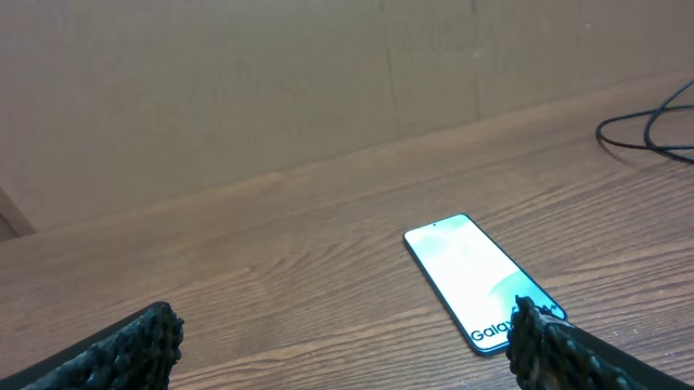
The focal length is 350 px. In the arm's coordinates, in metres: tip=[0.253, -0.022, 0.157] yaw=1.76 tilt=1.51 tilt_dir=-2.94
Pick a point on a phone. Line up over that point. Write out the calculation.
Phone: pixel (478, 280)
Where the gripper would land: below the image
Gap right in the image ≈ 0.085 m
Gap up in the image ≈ 0.163 m
Image right, in the arm's axes = (cos(yaw), sin(yaw)) = (cos(1.76), sin(1.76)) = (-0.188, 0.982)
Image up, in the arm's axes = (-sin(yaw), cos(yaw)) = (-0.982, -0.188)
Move = gap right * image right + gap up * image up = 0.085 * (-0.188, 0.982) + 0.163 * (-0.982, -0.188) = (-0.176, 0.053) m
Target = tip + move = (0.253, -0.022) + (-0.176, 0.053) = (0.077, 0.031) m
Length of the move = sqrt((-0.176)^2 + 0.053^2) = 0.184 m
Lined up before the move (within 0.02 m)? 0.184 >= 0.02, so no
